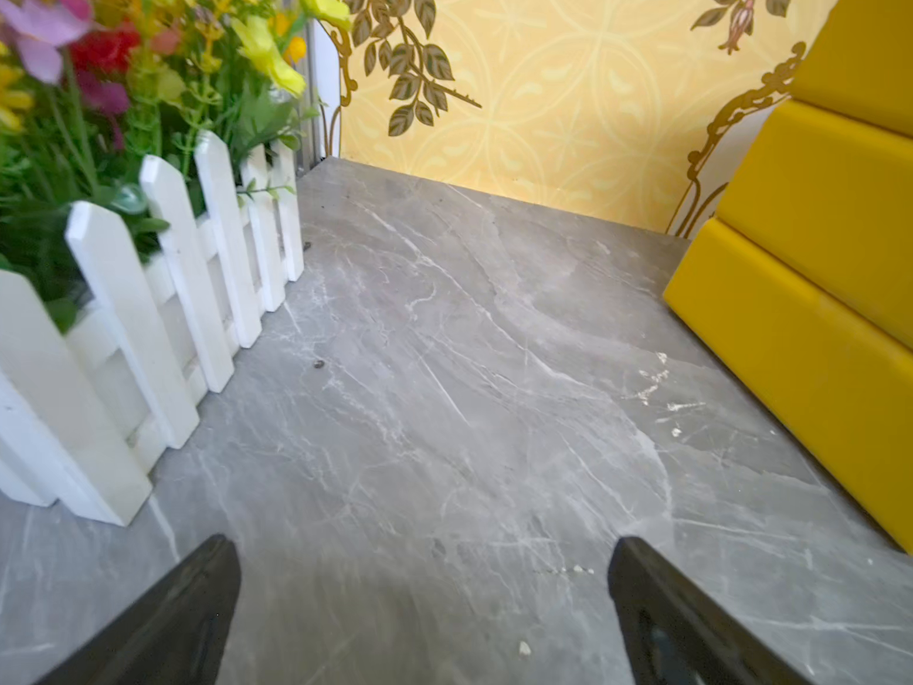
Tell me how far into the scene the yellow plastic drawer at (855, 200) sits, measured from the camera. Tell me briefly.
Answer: From the viewpoint of this photo, the yellow plastic drawer at (855, 200) is 208 millimetres away.
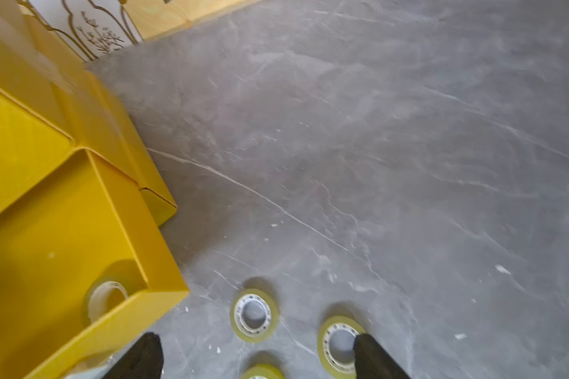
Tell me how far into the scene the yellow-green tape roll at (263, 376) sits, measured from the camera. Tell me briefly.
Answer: From the viewpoint of this photo, the yellow-green tape roll at (263, 376) is 241 millimetres away.
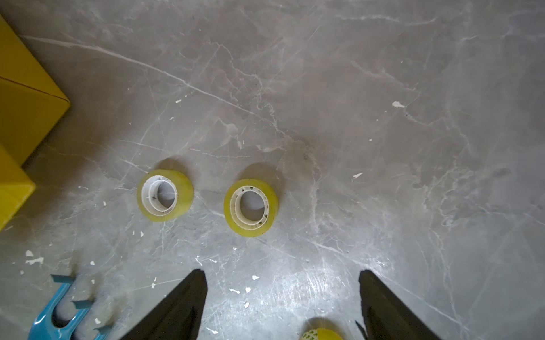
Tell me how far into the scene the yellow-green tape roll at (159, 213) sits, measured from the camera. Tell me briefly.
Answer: From the viewpoint of this photo, the yellow-green tape roll at (159, 213) is 179 millimetres away.
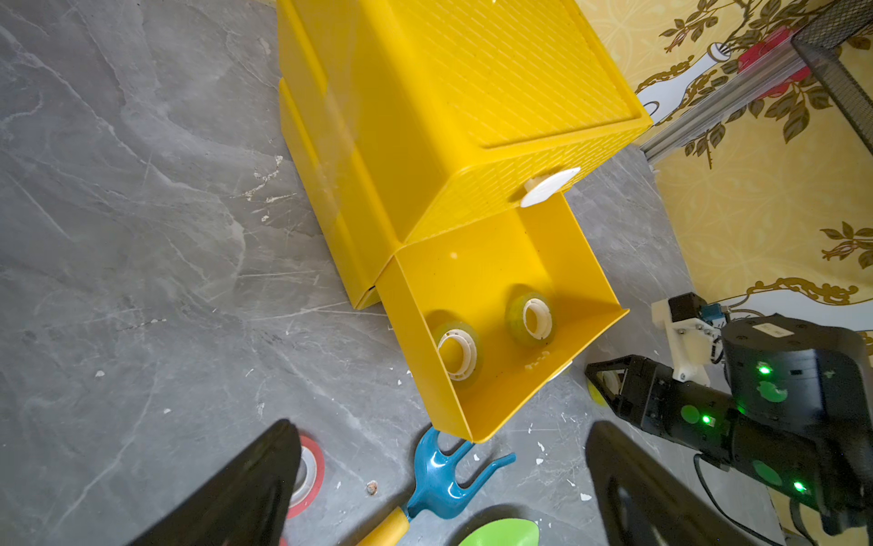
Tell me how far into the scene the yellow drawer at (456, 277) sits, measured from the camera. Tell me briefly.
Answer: From the viewpoint of this photo, the yellow drawer at (456, 277) is 279 millimetres away.
